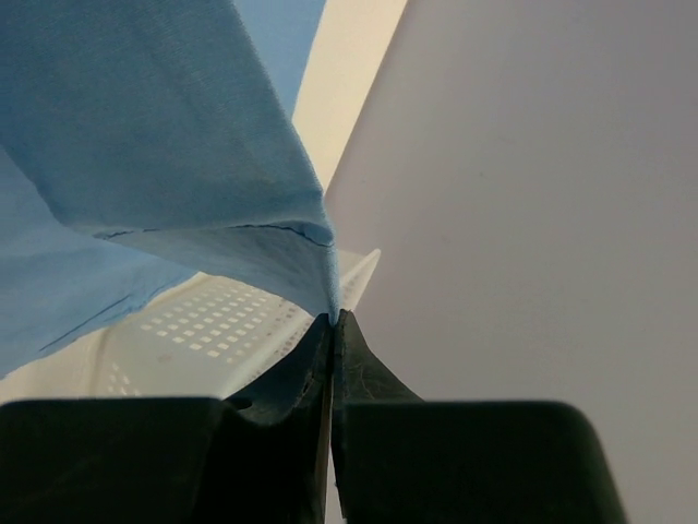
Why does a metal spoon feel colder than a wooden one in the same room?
Metal conducts heat away from your hand faster than wood does.
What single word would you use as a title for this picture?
Laundry
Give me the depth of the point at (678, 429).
approx. 0.465 m
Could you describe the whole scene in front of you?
My dark gripper fingers are holding the edge of a piece of blue fabric with a stitched hem. Behind the fabric is a white container with rows of small holes, and a plain greyish surface fills the right side of the view.
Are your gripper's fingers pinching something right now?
Yes, they are.
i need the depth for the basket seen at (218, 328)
approx. 0.297 m
